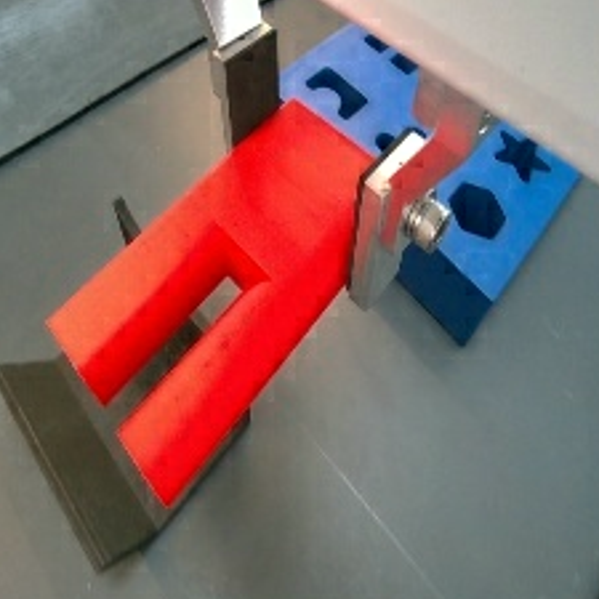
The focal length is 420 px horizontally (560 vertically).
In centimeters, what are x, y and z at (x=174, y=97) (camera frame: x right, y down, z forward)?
(-12.8, -15.5, 41.8)

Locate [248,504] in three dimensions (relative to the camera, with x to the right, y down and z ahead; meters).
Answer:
(-0.032, 0.097, 0.262)

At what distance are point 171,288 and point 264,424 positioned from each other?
175 millimetres

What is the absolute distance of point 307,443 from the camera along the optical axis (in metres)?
0.282

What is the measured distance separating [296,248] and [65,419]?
20.8 centimetres

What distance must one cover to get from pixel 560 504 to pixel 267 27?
28.8 cm

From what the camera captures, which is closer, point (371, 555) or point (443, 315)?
point (371, 555)

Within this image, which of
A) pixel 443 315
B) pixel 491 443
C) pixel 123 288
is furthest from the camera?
pixel 443 315

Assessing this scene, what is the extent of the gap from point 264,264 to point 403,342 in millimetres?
222

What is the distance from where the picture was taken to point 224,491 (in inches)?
10.40

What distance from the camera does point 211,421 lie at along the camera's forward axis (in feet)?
0.354

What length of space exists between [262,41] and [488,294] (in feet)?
0.697

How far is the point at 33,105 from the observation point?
0.368 metres

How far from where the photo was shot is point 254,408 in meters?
0.289

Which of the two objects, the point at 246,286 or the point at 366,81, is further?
the point at 366,81

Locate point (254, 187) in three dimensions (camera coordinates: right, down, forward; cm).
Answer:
(-1.5, -2.7, 13.5)

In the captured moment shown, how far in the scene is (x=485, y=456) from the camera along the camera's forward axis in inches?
11.35

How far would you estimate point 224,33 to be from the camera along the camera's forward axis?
130 millimetres

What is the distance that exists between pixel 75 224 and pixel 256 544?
0.799 feet

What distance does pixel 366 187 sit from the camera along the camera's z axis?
11.0 cm

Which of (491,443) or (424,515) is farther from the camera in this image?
(491,443)

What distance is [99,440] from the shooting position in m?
0.262

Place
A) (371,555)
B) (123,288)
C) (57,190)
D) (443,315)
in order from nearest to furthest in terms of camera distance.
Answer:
(123,288) → (371,555) → (443,315) → (57,190)
